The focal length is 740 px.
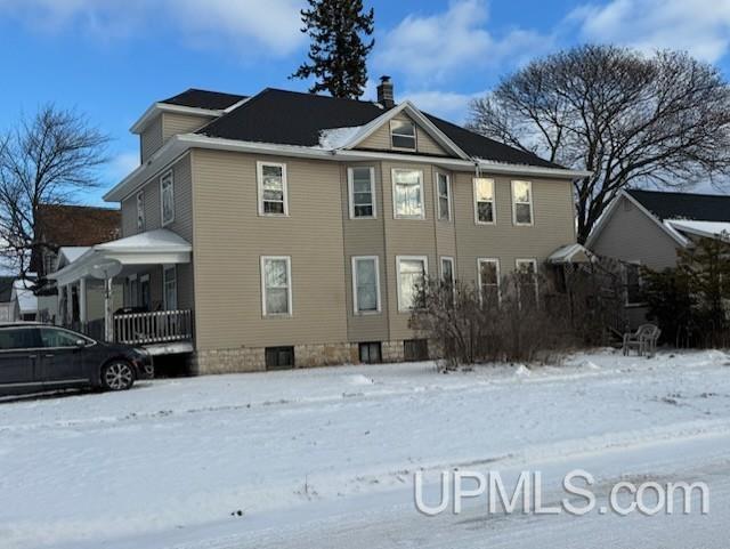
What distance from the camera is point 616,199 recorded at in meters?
28.4

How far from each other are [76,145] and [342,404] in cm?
3187

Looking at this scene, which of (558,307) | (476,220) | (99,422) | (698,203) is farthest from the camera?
(698,203)

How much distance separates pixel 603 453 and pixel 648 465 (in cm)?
69

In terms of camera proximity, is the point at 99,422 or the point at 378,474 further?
the point at 99,422

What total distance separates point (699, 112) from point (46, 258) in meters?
34.0

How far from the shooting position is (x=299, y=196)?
66.5ft

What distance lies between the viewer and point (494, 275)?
2342cm

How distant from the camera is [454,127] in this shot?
26.4m

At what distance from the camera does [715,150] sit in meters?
34.4

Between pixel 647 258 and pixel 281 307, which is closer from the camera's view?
pixel 281 307

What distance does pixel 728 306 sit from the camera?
19.9 metres

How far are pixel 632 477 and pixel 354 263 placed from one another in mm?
14337

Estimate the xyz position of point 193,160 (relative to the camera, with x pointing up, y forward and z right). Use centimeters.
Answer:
(291, 1881, -438)

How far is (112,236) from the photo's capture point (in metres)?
45.2

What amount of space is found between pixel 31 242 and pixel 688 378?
110ft

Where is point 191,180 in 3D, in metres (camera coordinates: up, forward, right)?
(2.39, 18.84, -4.44)

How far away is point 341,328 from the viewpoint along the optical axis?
20.7 meters

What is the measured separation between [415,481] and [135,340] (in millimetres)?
12478

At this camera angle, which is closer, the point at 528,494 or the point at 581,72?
the point at 528,494

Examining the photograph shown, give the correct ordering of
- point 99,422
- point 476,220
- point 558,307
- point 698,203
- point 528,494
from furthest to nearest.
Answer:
point 698,203
point 476,220
point 558,307
point 99,422
point 528,494

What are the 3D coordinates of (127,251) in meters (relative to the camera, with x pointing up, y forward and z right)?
(0.56, 18.20, -5.87)

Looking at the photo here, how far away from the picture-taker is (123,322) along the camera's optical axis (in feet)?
59.1
